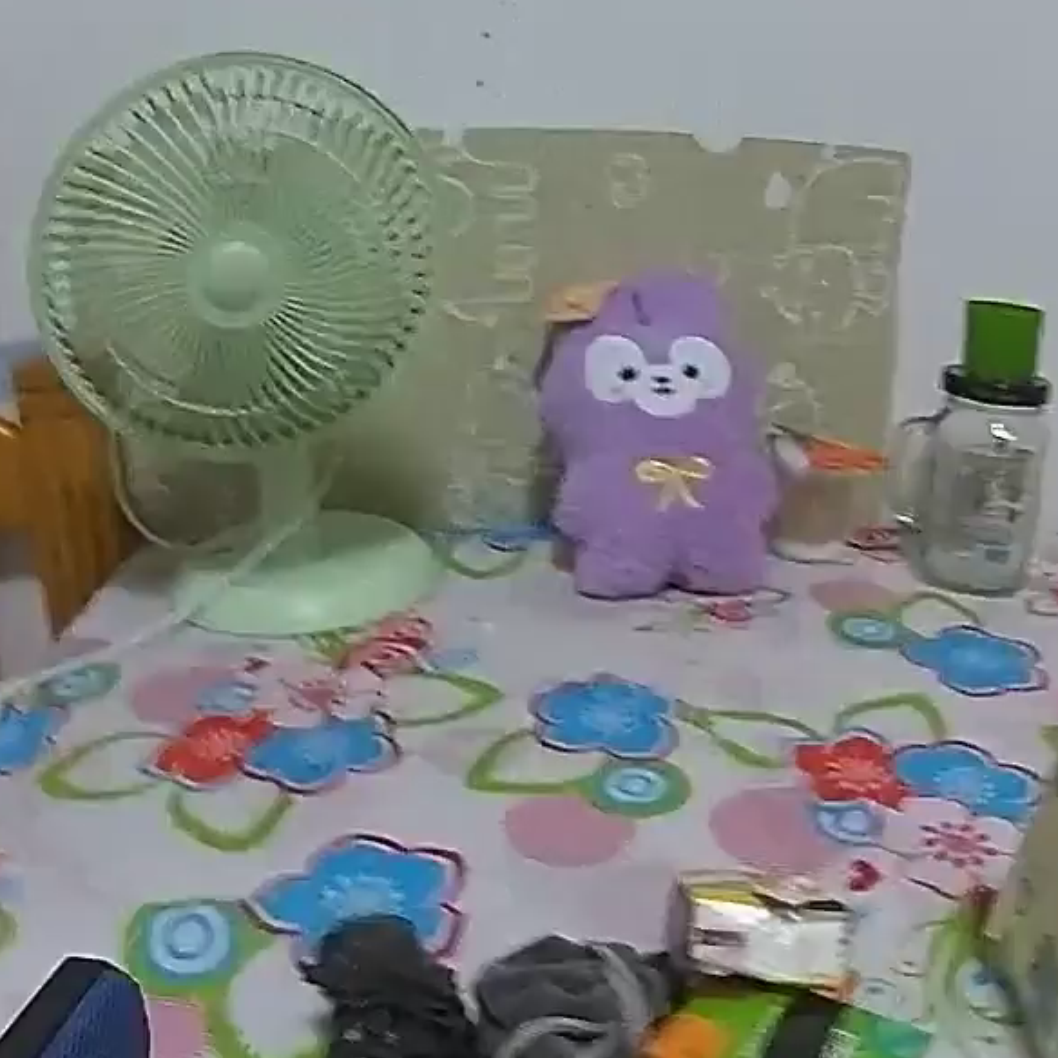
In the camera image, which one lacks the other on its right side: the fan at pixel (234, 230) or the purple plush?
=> the purple plush
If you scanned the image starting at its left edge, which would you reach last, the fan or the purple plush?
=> the purple plush
